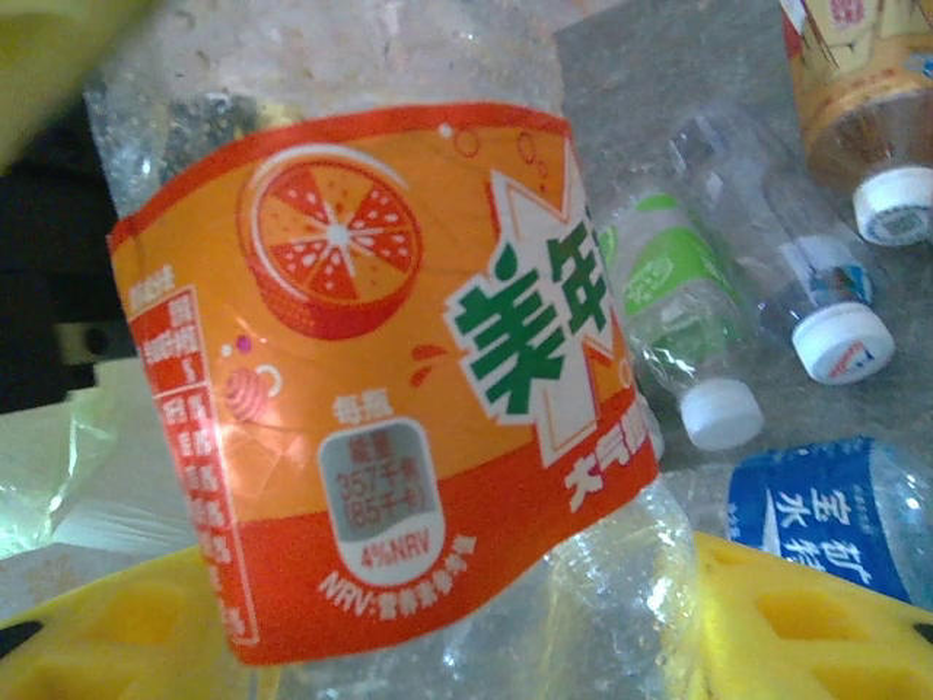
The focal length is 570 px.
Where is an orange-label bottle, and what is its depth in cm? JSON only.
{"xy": [373, 324], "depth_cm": 5.4}
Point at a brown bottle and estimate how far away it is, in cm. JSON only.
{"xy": [860, 54], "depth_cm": 24.4}
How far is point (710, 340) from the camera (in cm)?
25.8
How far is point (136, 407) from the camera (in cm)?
38.4
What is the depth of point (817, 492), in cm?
18.1
